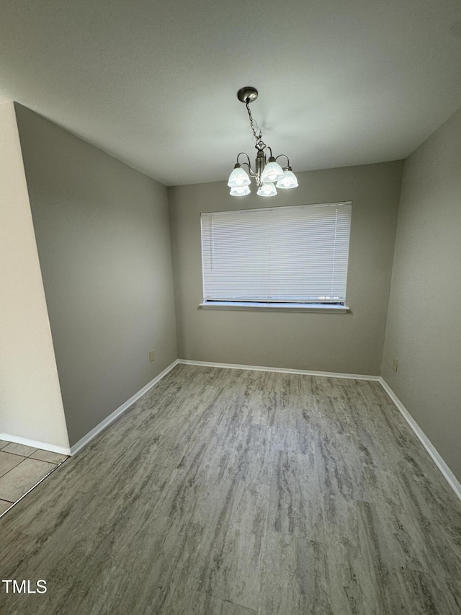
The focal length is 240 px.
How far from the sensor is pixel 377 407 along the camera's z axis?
7.88ft

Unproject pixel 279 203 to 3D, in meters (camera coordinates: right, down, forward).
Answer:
(0.56, -1.20, 2.81)

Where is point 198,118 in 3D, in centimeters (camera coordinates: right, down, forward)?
(-22, -130, 166)

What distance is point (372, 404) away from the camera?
2457 millimetres

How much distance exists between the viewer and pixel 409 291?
227 centimetres

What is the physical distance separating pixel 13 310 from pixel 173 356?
198 centimetres

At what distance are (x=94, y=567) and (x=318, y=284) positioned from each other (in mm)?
2884

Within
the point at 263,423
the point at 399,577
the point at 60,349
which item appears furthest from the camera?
the point at 263,423

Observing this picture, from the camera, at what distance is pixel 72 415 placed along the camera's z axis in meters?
1.88

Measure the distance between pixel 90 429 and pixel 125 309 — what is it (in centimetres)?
109

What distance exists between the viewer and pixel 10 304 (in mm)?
1731

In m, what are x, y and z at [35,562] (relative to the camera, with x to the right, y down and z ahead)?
(-0.96, 1.26, 1.19)

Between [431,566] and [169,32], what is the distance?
8.91 feet

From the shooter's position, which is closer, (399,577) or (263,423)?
(399,577)

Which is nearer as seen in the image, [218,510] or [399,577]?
[399,577]

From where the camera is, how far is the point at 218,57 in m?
1.17

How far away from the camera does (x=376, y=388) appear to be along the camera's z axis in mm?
2750

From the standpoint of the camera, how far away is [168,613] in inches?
40.1

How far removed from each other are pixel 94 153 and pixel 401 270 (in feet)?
9.94

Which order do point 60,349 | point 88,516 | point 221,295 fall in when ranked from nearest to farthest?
1. point 88,516
2. point 60,349
3. point 221,295

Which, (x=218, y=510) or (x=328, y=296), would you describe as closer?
(x=218, y=510)

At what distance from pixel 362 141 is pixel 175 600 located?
3.16m

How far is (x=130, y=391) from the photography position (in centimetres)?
254
